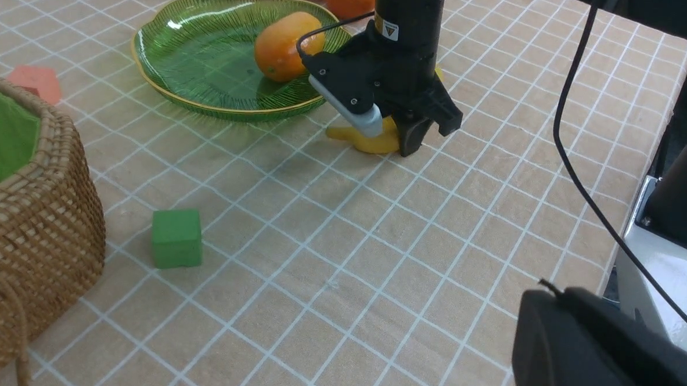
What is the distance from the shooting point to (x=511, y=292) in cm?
46.8

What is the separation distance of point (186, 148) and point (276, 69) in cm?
13.2

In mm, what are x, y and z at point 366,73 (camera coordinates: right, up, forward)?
(19, 102, 448)

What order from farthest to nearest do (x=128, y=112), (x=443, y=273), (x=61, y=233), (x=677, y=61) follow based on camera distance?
(x=677, y=61) → (x=128, y=112) → (x=443, y=273) → (x=61, y=233)

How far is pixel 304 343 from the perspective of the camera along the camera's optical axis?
41.0 cm

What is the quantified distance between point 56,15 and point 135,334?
51.8 cm

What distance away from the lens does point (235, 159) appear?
1.807 ft

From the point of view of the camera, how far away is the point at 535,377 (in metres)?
0.100

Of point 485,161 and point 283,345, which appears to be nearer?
point 283,345

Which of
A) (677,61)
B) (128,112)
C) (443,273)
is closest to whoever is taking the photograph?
(443,273)

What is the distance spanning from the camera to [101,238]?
0.418 metres

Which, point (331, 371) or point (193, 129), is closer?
point (331, 371)

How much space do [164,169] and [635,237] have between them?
48.5 cm

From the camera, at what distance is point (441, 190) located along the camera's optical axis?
0.552m

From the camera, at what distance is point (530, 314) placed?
4.17 inches

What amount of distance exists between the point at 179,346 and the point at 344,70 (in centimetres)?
25.9

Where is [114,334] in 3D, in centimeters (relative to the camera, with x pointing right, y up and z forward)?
(-17.3, -10.6, 39.9)

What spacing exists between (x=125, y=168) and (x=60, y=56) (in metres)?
0.228

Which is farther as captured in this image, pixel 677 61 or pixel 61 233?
pixel 677 61

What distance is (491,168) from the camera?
1.913 feet

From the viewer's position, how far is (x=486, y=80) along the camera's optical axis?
0.709 meters

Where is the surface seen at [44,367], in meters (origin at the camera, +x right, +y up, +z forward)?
(-0.212, -0.124, 0.376)

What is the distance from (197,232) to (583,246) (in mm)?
367
